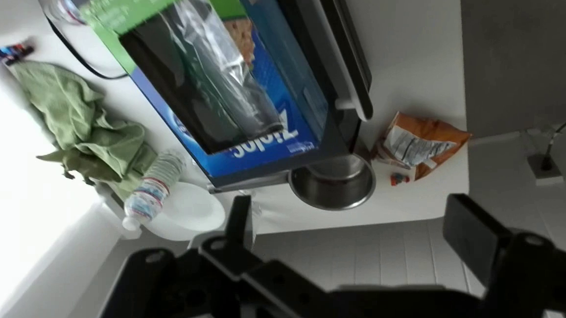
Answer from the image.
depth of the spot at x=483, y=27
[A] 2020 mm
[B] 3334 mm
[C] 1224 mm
[C]
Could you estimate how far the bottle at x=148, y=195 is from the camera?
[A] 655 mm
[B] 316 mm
[A]
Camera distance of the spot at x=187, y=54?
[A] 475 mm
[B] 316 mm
[B]
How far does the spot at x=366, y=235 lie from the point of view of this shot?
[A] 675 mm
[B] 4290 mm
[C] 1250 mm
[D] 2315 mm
[C]
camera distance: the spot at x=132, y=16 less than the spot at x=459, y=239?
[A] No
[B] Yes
[A]
